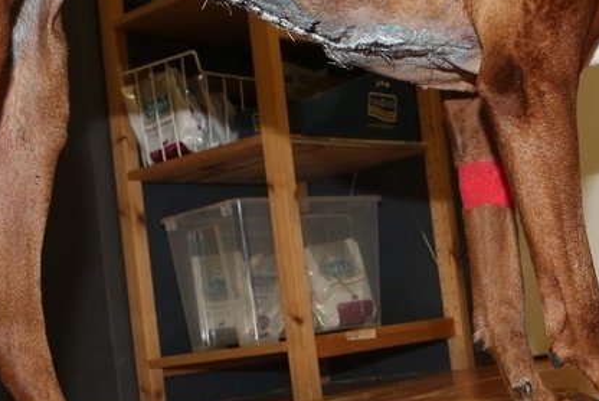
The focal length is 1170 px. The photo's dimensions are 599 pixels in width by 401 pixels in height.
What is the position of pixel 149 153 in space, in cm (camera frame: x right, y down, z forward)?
(-52, -17, 415)

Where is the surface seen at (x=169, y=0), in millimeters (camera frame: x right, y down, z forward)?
(-419, -647, 3818)

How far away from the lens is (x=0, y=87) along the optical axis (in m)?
1.89

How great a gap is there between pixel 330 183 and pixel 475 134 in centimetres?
210

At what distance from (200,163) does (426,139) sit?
780 millimetres

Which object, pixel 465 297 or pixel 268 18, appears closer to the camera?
pixel 268 18

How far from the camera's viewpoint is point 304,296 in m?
3.68

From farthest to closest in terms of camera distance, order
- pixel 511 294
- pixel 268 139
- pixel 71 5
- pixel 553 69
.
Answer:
pixel 71 5, pixel 268 139, pixel 511 294, pixel 553 69

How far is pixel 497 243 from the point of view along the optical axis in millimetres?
2217

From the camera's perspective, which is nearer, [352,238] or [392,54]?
[392,54]

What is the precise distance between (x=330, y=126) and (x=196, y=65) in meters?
0.66

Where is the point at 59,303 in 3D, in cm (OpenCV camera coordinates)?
(-86, 37, 440)

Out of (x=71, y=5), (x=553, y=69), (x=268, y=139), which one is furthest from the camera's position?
(x=71, y=5)

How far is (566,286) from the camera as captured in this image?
67.8 inches

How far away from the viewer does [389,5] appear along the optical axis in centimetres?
194

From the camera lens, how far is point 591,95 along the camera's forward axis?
12.7 ft

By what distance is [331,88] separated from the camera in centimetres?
404

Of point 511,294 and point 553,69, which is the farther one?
point 511,294

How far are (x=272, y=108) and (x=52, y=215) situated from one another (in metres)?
1.13

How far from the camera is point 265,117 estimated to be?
3.63 m

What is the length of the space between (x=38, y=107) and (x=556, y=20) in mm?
836

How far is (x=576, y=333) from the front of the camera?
1704 mm

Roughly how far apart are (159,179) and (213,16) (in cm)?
60
